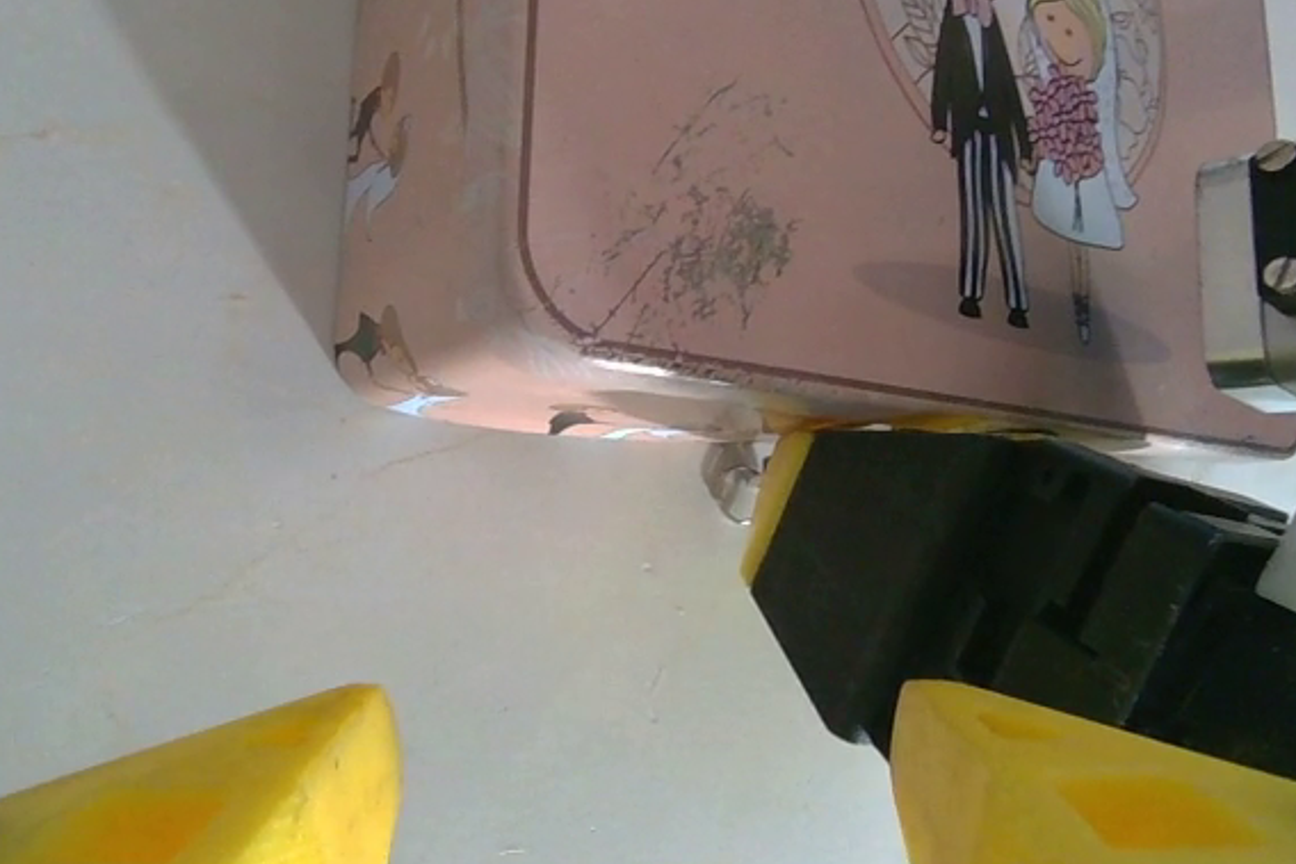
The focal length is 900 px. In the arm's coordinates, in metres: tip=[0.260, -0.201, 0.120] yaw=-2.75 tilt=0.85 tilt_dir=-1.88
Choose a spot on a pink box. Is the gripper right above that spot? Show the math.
Pink box: at (811, 124)
Where the gripper would land: (331, 643)
Offset right in the image ≈ 0.047 m
Offset up in the image ≈ 0.087 m
Image right, in the arm's axes = (cos(yaw), sin(yaw)) = (cos(-2.75), sin(-2.75)) = (-0.924, -0.382)
Image up, in the arm's axes = (-sin(yaw), cos(yaw)) = (0.382, -0.924)
Move = offset right × image right + offset up × image up = 0.047 × (-0.924, -0.382) + 0.087 × (0.382, -0.924) = (-0.010, -0.098) m
Goal = tip + move = (0.260, -0.201) + (-0.010, -0.098) = (0.250, -0.299) m
Distance to move = √((-0.010)² + (-0.098)²) = 0.099 m
Lined up (within 0.02 m)? 0.099 ≥ 0.02, so no
